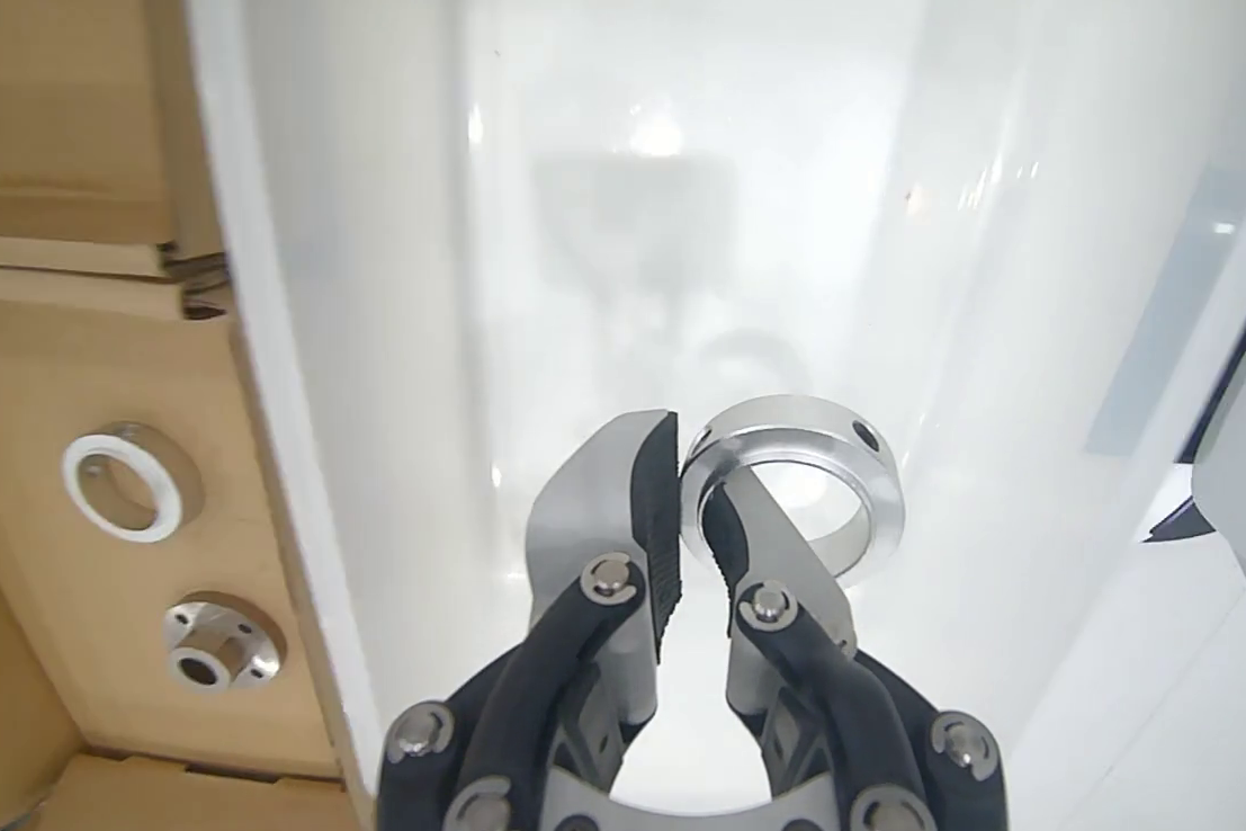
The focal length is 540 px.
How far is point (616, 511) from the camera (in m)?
0.101
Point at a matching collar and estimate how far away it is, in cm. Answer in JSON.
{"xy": [124, 476], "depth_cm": 21.2}
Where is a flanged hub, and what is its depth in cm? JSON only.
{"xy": [214, 649], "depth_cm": 23.2}
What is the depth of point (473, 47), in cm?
15.4
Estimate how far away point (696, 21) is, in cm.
15.4
